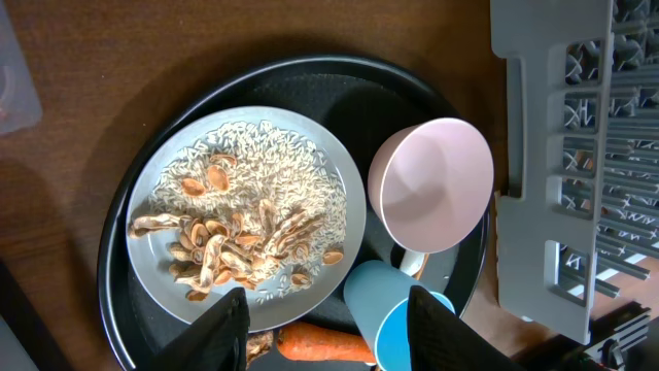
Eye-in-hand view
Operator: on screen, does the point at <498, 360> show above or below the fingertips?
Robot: Below
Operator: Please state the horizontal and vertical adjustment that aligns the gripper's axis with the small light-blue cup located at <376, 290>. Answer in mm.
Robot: Right: 39 millimeters and down: 130 millimeters
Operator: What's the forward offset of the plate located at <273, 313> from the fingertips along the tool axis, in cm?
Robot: 14.4 centimeters
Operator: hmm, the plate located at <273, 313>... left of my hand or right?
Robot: Left
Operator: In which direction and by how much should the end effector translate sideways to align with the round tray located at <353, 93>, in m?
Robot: Right: 0.021 meters
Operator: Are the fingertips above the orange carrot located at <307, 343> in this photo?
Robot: Yes
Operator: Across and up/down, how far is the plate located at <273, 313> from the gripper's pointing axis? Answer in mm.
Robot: Left: 50 millimeters and down: 158 millimeters
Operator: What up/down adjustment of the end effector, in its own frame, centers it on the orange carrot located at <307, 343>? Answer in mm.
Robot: Down: 182 millimeters
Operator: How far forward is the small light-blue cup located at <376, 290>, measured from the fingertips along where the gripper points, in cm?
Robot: 14.4 centimeters
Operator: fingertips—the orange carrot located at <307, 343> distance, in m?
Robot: 0.226 meters
